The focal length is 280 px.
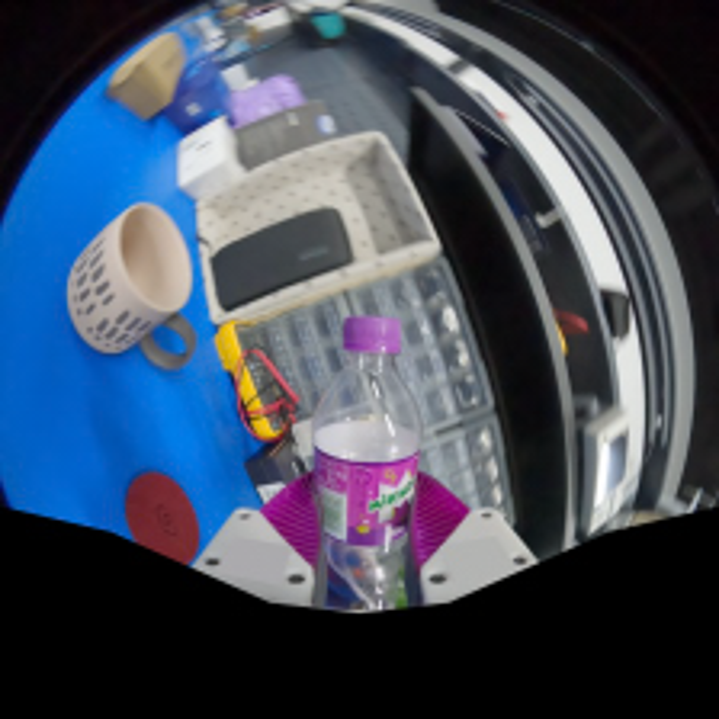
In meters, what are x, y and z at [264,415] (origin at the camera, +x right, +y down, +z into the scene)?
(-0.133, 0.079, 0.369)

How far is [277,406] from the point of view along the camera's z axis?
39.3 cm

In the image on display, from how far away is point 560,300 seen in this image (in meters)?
0.510

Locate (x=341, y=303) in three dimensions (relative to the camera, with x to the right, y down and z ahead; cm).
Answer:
(-3.1, -9.1, 45.5)

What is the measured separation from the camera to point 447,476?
449 millimetres

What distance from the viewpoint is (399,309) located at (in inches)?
17.79

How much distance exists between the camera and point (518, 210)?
17.92 inches

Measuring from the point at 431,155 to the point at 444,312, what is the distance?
0.322 metres

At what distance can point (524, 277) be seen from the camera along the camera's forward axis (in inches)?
12.43

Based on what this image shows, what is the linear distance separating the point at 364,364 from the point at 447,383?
1.163 ft

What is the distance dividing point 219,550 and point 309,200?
50.8 centimetres

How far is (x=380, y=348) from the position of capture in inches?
4.64

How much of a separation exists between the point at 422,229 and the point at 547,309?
0.210 metres

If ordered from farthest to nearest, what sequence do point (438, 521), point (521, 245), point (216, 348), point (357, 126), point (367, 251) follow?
point (357, 126) → point (367, 251) → point (216, 348) → point (521, 245) → point (438, 521)

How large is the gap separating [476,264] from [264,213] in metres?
0.404

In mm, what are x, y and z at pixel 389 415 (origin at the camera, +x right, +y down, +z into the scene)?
(12, 24, 115)

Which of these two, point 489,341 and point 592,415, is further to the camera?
point 489,341

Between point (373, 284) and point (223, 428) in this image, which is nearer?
point (223, 428)

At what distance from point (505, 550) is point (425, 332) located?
40.1 centimetres

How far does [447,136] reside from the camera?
321mm

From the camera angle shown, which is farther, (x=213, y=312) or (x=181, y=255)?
(x=213, y=312)

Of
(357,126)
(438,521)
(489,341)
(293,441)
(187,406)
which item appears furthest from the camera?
(357,126)

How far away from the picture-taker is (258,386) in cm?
37.7
